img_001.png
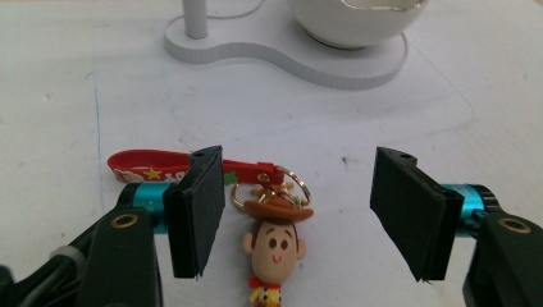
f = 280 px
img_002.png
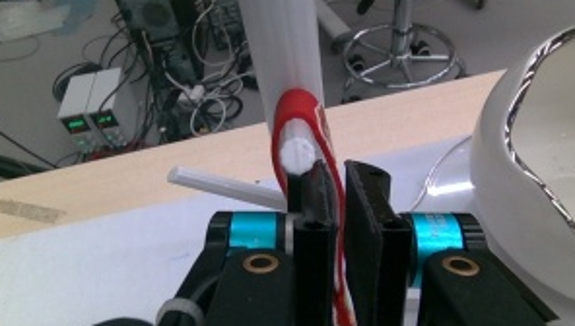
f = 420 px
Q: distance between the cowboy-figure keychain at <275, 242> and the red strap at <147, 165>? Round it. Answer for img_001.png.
It's about 9 centimeters.
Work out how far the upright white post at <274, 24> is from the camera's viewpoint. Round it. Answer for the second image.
The upright white post at <274, 24> sits about 11 centimeters away.
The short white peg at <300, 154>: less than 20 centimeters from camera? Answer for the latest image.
Yep
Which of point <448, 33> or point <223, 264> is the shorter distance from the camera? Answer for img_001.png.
Looks like point <223, 264>.
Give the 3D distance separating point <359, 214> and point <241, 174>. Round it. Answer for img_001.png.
Looks like 9 centimeters.
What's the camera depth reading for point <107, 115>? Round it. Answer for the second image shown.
Depth: 126 centimeters.
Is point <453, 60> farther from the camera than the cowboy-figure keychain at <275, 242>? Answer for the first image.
Yep
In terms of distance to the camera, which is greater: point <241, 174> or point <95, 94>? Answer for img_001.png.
I'd go with point <95, 94>.
